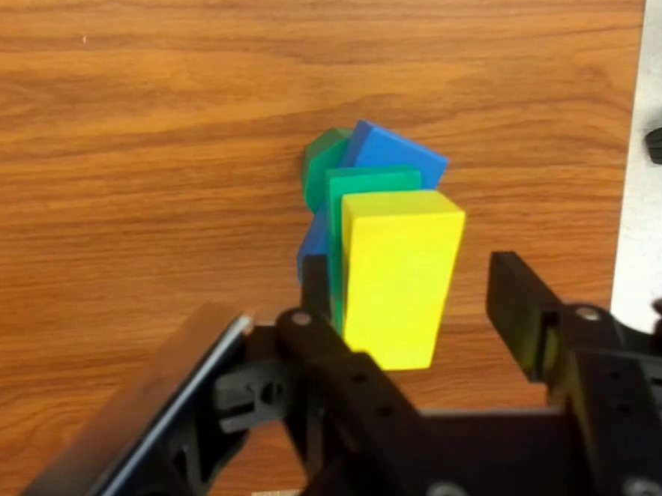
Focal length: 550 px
In the camera image, is the blue block at column 378, row 148 up or down from the yellow block at column 401, row 223?
[A] up
[B] down
Answer: A
The gripper's maximum opening is 1.8 inches. Is the yellow block at column 401, row 223 too wide to go between the fingers?
[A] No
[B] Yes
Answer: A
where is the green block at column 325, row 150 relative to the yellow block at column 401, row 223 in camera left/right, up/down, forward/back terms?
[A] 0.8 inches to the right; 1.1 inches up; 2.5 inches forward
[B] 0.8 inches to the left; 1.1 inches down; 2.5 inches forward
[C] 0.8 inches to the right; 1.1 inches down; 2.5 inches forward
[D] 0.8 inches to the left; 1.1 inches up; 2.5 inches forward
Answer: D
